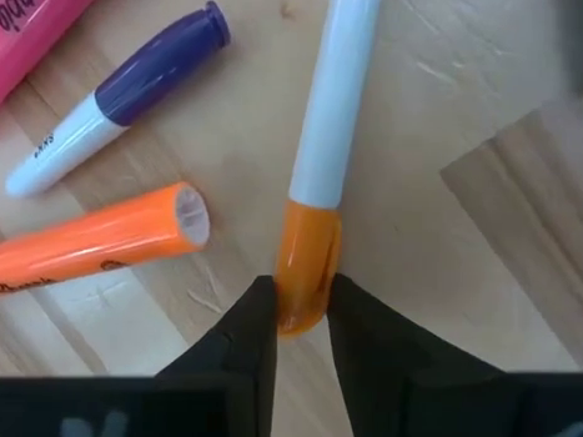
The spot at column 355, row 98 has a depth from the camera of 0.083 metres.
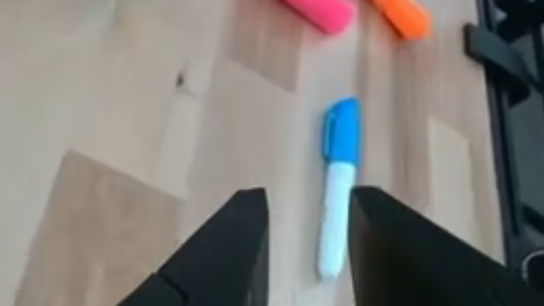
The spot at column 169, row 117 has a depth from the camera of 0.257 metres.
